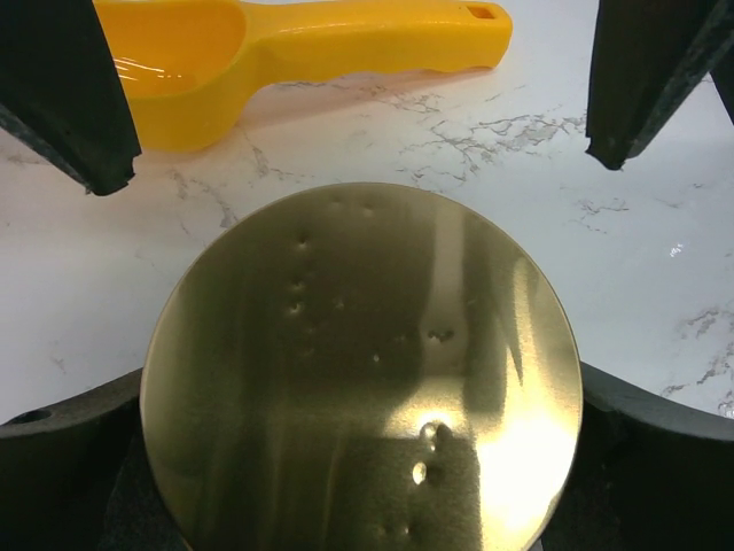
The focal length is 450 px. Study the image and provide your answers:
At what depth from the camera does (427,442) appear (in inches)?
3.02

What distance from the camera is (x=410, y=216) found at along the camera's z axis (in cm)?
9.5

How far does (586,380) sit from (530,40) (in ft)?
0.615

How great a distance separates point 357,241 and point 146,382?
0.047 metres

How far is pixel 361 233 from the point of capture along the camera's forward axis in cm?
9.3

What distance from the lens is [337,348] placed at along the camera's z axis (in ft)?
0.273

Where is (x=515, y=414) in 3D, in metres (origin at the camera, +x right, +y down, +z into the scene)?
(0.025, 0.024, 0.079)

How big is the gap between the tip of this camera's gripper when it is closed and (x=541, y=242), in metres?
0.075

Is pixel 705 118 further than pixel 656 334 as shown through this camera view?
Yes

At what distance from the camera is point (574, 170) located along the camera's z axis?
184mm

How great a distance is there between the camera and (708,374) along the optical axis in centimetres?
14.8

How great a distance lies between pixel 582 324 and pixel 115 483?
0.469 ft

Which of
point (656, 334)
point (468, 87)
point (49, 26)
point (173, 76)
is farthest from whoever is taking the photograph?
point (468, 87)

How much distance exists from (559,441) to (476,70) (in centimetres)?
18.2

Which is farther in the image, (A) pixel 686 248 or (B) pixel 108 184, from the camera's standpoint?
(A) pixel 686 248

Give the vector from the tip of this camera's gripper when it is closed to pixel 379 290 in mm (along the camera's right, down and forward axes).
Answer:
(3, -16, -62)

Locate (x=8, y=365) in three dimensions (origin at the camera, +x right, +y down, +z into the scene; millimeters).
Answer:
(-124, 30, 152)

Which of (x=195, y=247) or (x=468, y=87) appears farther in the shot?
(x=468, y=87)

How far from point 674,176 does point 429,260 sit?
0.492ft

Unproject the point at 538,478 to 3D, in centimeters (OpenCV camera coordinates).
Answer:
(2.8, 3.4, 7.5)

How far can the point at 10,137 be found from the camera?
0.194 m

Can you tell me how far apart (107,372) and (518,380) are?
0.446ft

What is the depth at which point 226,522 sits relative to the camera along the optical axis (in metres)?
0.071

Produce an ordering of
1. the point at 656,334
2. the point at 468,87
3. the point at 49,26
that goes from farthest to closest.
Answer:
the point at 468,87 → the point at 656,334 → the point at 49,26

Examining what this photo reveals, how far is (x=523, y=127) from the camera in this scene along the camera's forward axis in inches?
7.63

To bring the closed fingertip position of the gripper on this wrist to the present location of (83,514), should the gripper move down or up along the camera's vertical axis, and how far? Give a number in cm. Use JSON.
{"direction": "down", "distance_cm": 1.7}

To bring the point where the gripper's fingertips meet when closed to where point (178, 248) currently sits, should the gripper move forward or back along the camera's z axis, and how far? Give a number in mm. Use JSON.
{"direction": "forward", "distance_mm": 21}
